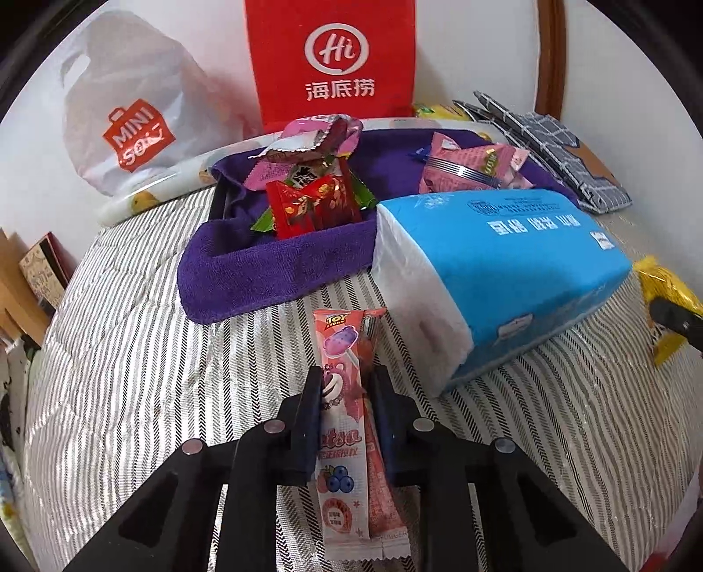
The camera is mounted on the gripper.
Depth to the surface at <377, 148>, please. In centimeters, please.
29.0 cm
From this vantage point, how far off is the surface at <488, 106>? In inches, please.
12.5 in
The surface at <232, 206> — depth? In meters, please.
0.210 m
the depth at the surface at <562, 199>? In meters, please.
0.133 m
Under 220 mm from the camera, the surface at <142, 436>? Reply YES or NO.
YES
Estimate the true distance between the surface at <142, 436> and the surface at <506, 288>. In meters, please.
0.190 m
